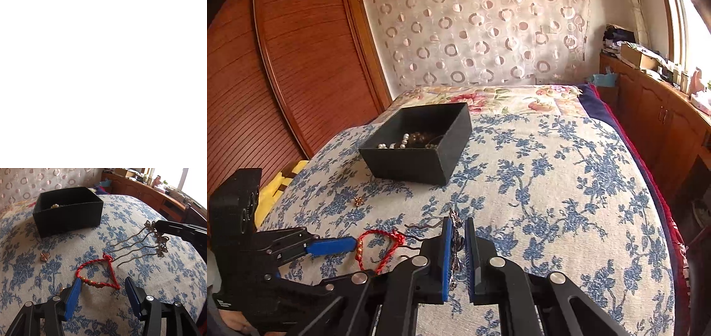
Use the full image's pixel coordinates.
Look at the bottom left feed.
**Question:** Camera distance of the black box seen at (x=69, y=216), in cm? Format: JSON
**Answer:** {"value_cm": 16.2}

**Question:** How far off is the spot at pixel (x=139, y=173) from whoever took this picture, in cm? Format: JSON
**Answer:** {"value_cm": 132.3}

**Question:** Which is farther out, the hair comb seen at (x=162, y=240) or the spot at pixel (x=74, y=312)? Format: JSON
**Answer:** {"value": "hair comb seen at (x=162, y=240)"}

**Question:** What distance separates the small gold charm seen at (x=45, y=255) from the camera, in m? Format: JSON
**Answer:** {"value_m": 0.140}

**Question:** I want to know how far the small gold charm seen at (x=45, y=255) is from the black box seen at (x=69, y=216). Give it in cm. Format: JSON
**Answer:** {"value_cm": 7.9}

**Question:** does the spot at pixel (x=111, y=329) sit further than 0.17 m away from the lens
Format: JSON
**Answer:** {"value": false}

